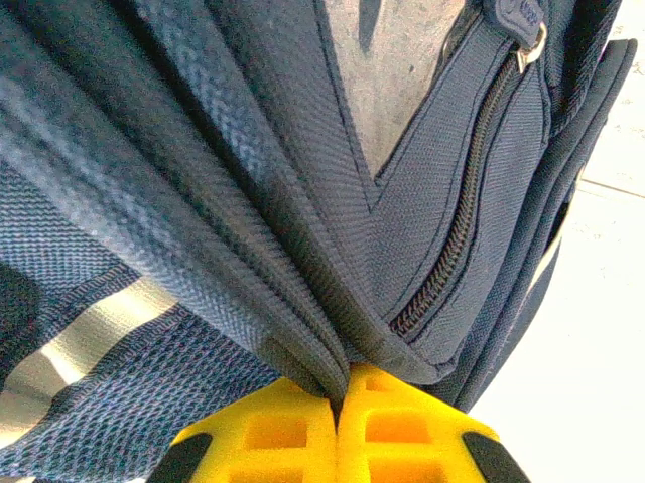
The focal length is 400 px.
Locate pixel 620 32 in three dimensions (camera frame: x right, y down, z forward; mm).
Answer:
(312, -224, 417)

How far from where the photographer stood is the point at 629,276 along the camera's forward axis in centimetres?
60.2

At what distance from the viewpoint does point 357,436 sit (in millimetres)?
62

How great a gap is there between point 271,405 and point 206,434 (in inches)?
0.52

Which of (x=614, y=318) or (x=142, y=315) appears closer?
(x=142, y=315)

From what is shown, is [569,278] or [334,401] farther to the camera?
[569,278]

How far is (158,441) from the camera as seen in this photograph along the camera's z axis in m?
0.10

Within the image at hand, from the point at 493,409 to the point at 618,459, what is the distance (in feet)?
0.53

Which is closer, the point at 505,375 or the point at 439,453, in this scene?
the point at 439,453

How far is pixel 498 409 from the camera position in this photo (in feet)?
1.99

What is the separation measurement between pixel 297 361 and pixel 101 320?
0.155ft

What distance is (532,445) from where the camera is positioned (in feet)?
1.87

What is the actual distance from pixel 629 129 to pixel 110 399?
666 millimetres

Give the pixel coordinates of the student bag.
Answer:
[252, 201]

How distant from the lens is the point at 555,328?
2.021ft

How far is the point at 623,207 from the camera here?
64.3 cm

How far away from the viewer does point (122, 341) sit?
0.293ft

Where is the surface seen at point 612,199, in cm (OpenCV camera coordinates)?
(47.7, -7.1, 65.5)
